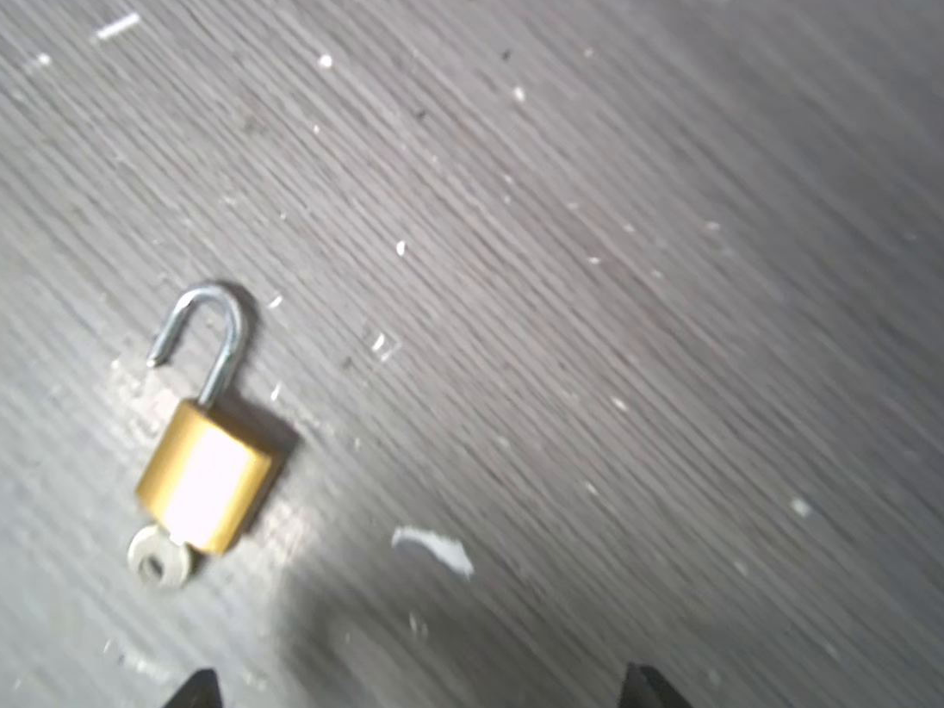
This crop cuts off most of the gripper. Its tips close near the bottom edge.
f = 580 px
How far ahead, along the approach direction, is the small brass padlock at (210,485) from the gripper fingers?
The small brass padlock at (210,485): 2.4 cm.
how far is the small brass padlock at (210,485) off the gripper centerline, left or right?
Approximately 3.8 cm to the left.
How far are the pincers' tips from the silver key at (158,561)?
Looks like 5.6 cm.
